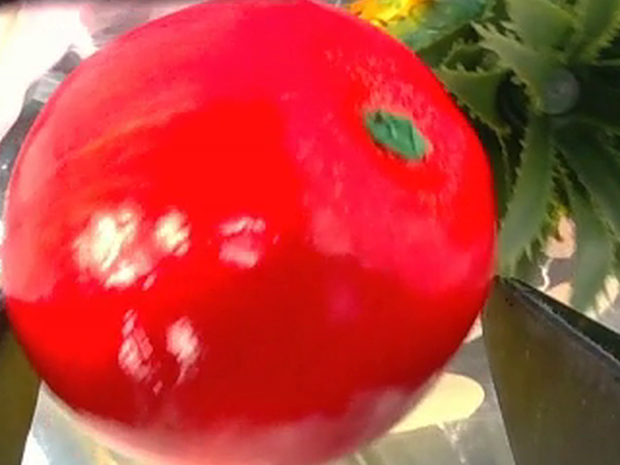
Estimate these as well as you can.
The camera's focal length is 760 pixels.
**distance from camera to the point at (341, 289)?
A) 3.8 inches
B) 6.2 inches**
A

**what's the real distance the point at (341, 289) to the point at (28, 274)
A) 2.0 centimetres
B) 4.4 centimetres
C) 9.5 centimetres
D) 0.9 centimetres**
B

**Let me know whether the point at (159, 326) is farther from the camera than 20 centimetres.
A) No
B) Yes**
A

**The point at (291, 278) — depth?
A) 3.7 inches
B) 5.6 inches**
A

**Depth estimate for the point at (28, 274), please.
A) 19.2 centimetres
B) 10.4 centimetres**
B

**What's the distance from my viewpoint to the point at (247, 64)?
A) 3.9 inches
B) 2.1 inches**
A

